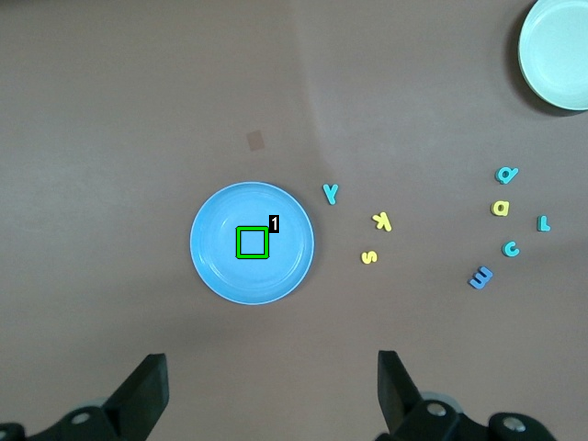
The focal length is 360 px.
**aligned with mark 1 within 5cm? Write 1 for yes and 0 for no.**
0

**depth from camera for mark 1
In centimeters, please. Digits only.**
58.7

